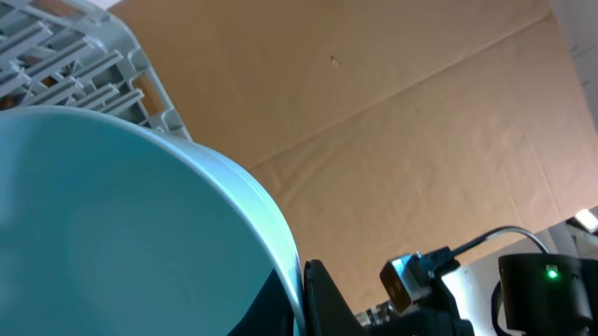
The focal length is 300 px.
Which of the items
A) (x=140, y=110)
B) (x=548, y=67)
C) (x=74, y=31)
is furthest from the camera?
(x=548, y=67)

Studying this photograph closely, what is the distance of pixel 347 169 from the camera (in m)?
0.625

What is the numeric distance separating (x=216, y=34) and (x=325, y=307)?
2.066ft

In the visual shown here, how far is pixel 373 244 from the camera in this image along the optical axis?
646mm

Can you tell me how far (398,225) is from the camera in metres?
0.637

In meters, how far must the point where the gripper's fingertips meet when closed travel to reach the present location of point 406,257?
0.195

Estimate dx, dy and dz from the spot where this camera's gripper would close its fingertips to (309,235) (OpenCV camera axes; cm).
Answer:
(1.8, 11.1, 55.3)

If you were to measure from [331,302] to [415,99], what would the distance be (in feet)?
1.970

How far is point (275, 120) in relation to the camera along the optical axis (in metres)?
0.616

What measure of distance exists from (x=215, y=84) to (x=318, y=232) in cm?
37.2

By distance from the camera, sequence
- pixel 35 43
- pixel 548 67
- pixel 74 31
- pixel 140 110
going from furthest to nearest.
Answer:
pixel 548 67 > pixel 140 110 > pixel 74 31 > pixel 35 43

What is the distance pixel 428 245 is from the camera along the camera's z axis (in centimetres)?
64.1

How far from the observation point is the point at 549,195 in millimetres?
616

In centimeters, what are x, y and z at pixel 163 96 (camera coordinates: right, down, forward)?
(-19.5, -10.2, 42.9)

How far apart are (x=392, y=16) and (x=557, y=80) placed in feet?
1.127

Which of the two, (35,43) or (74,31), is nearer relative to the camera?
(35,43)

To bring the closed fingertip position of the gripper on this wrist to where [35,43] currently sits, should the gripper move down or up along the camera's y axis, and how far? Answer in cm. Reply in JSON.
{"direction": "up", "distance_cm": 15.2}

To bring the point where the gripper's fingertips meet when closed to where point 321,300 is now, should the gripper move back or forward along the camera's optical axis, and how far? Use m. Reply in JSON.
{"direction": "back", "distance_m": 0.028}

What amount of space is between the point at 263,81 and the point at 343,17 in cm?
19.8

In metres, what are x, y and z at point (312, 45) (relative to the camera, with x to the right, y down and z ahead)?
(0.021, -0.240, 0.592)

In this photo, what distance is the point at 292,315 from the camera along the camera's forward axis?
2.64 inches

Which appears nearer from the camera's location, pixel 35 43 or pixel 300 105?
pixel 35 43

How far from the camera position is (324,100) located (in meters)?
0.607

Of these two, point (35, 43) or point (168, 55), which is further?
point (168, 55)

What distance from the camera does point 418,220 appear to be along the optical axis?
2.079 feet

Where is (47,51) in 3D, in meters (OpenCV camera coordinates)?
(-0.264, -0.121, 0.312)

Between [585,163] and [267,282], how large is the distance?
0.785 meters
